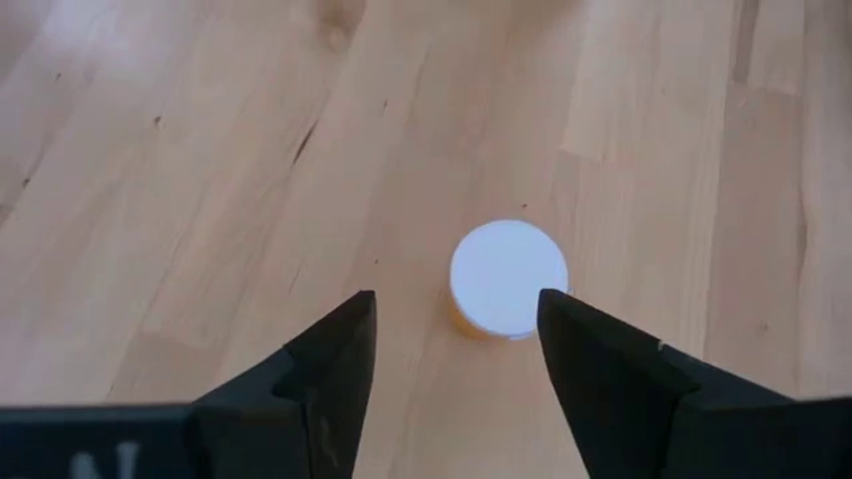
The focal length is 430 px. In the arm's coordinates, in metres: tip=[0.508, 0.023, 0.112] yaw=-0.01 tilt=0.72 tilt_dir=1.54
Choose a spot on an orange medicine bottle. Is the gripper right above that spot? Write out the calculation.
Orange medicine bottle: at (507, 277)
Going straight down, the gripper lands at: (441, 353)
Offset right in the image ≈ 0.022 m
Offset up in the image ≈ 0.021 m
Image right, in the arm's axes = (cos(yaw), sin(yaw)) = (cos(-0.01), sin(-0.01)) = (1.000, -0.010)
Image up, in the arm's axes = (-sin(yaw), cos(yaw)) = (0.010, 1.000)
Move = offset right × image right + offset up × image up = 0.022 × (1.000, -0.010) + 0.021 × (0.010, 1.000) = (0.022, 0.021) m
Target = tip + move = (0.508, 0.023) + (0.022, 0.021) = (0.530, 0.044) m
Distance to move = √(0.022² + 0.021²) = 0.030 m
Lined up (within 0.02 m)? 0.030 ≥ 0.02, so no
